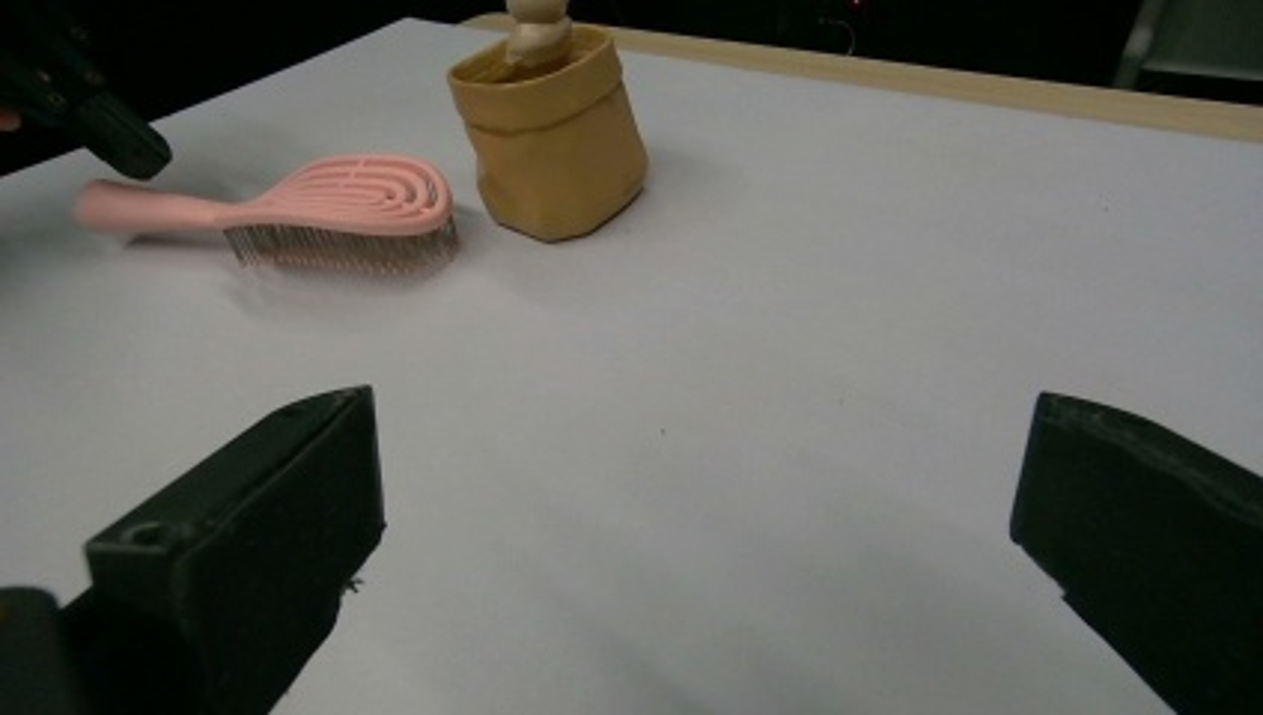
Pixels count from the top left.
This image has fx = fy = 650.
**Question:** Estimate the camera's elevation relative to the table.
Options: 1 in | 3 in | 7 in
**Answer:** 7 in

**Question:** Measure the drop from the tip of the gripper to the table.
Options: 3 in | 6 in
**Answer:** 3 in

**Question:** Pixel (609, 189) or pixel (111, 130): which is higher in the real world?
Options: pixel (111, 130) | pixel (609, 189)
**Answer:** pixel (111, 130)

